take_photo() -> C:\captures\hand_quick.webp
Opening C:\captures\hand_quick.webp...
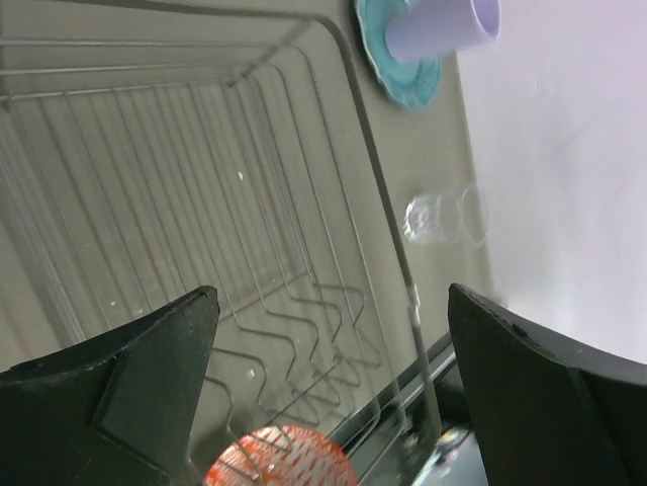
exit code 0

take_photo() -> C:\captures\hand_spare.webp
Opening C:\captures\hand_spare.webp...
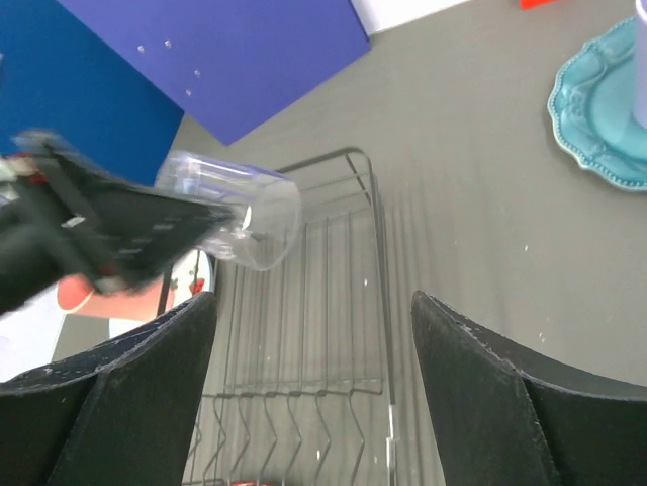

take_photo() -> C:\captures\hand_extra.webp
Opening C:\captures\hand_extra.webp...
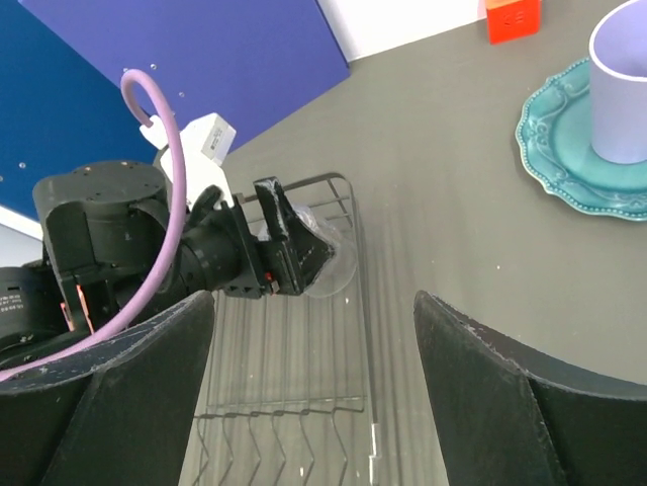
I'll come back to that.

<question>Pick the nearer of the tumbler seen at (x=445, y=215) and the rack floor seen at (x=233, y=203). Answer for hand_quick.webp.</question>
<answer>The rack floor</answer>
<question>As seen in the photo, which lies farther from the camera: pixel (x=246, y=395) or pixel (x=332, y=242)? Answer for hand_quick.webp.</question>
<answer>Pixel (x=332, y=242)</answer>
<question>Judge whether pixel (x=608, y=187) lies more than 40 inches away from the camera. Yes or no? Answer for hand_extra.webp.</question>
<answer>No</answer>
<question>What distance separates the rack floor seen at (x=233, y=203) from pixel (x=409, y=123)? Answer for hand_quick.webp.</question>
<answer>13.0 inches</answer>
